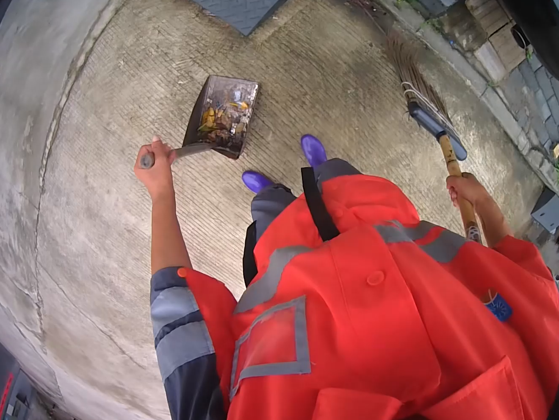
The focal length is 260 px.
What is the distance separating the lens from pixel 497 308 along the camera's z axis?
169 millimetres

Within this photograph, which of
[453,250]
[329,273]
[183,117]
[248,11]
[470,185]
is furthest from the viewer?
[183,117]

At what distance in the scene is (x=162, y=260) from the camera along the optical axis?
0.35m

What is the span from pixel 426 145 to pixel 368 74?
0.46 metres

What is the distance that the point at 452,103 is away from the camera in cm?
103.3

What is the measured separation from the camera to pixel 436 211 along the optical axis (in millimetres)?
1279

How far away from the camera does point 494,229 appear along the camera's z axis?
33.6cm

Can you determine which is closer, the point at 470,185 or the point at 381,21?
the point at 470,185

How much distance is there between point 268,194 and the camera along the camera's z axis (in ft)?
2.75

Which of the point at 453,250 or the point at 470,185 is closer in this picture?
the point at 453,250

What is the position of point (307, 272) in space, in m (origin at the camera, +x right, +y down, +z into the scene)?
(0.026, 0.058, 0.238)

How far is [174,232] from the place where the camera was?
39.5 cm

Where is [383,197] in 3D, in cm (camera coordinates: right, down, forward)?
(19.4, -2.5, 46.1)

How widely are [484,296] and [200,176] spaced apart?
124.3 centimetres

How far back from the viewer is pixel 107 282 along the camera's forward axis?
156.9 cm

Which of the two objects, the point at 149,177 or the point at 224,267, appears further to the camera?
the point at 224,267

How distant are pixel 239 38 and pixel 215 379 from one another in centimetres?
119.4

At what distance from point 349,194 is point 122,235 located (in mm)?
1408

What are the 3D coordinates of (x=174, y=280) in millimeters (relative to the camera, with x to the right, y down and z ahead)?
(-147, 91, 327)

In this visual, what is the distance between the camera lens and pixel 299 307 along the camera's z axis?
21.9 centimetres

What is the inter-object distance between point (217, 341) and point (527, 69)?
1.90m

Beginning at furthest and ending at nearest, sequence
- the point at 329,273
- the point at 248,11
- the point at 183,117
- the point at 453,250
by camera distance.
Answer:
1. the point at 183,117
2. the point at 248,11
3. the point at 453,250
4. the point at 329,273

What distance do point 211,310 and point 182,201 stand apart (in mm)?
1108
